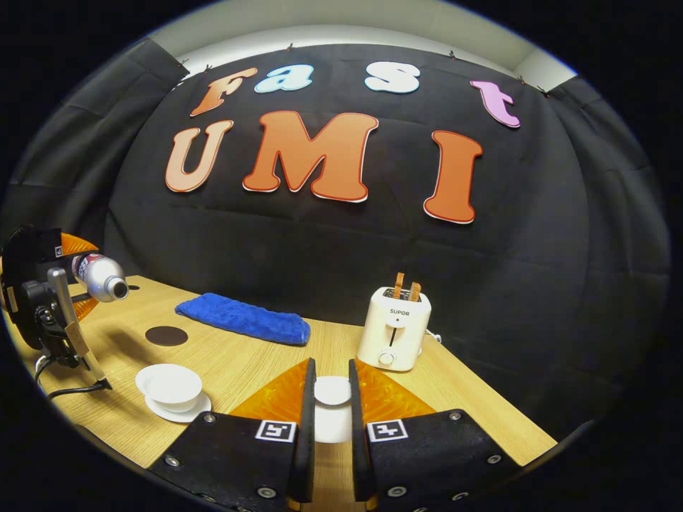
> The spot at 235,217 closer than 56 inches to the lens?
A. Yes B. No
A
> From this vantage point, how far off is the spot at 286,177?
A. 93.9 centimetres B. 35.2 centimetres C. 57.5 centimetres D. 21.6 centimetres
C
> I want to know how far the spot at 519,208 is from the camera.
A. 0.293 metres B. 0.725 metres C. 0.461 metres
C
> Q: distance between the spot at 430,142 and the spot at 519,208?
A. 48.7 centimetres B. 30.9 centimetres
B
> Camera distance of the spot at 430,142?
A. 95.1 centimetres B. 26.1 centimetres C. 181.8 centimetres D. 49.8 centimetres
D
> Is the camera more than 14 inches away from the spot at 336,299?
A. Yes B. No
A
